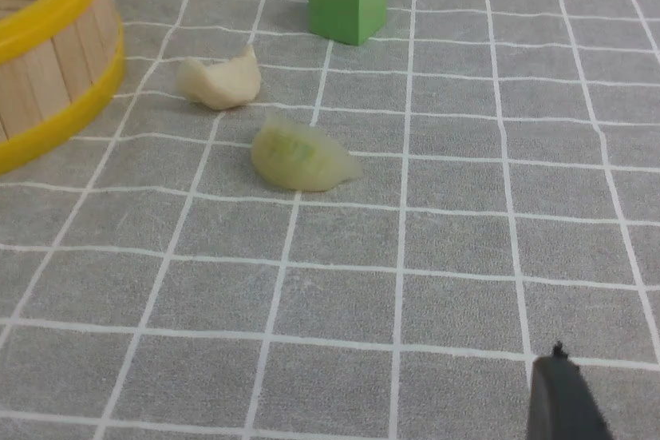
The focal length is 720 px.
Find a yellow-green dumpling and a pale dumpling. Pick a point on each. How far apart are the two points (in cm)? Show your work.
Yellow-green dumpling: pixel (300, 158), depth ≈ 33.2 cm
Pale dumpling: pixel (220, 78), depth ≈ 37.2 cm
Gap across the image ≈ 6.3 cm
Depth gap = 37.2 − 33.2 = 4.0 cm
Distance = √(gap across the image² + depth gap²) = √(6.3² + 4.0²) = 7.5 cm
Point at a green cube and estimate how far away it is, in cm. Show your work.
Location: (347, 0)
Edge pixels: (308, 1), (386, 3)
Apparent size = √((386 − 308)² + (3 − 1)²) = 78 px
Real size ≈ 4.9 cm
Distance from the camera = focal length × real size / apparent size = 720 × 4.9 / 78 = 45.2 cm
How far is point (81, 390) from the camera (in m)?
0.260
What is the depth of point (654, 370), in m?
0.269
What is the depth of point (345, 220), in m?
0.328
